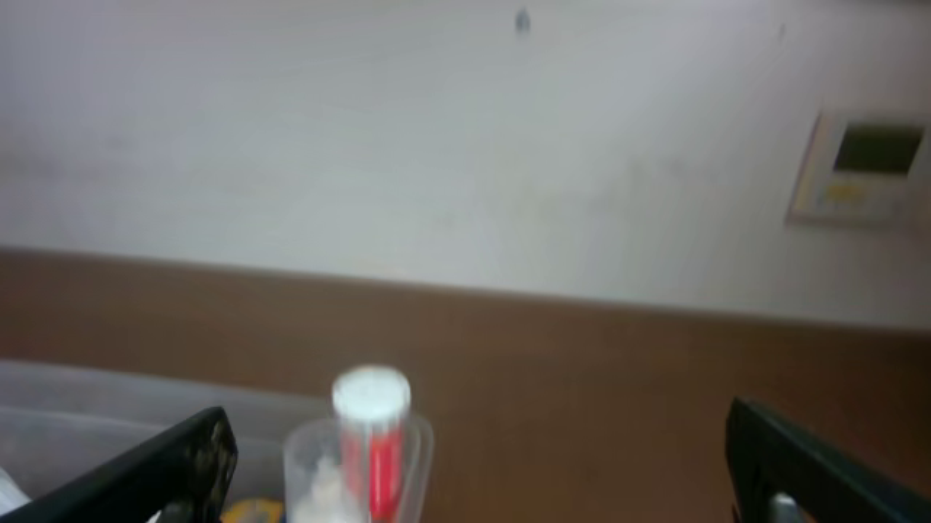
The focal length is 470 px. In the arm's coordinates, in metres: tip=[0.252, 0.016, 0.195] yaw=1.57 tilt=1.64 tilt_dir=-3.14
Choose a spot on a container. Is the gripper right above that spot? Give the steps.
Container: at (79, 413)
Where the gripper would land: below the picture
Error right in the picture ≈ -0.225 m
Error up in the picture ≈ 0.152 m
Picture right, in the arm's axes = (cos(yaw), sin(yaw)) = (cos(1.57), sin(1.57)) = (0.001, 1.000)
Picture up, in the arm's axes = (-sin(yaw), cos(yaw)) = (-1.000, 0.001)
Move = error right · picture right + error up · picture up = -0.225 · (0.001, 1.000) + 0.152 · (-1.000, 0.001) = (-0.152, -0.225) m
Target = tip + move = (0.252, 0.016) + (-0.152, -0.225) = (0.100, -0.209) m
Distance to move = √((-0.152)² + (-0.225)²) = 0.272 m
Lined up (within 0.02 m)? 0.272 ≥ 0.02, so no
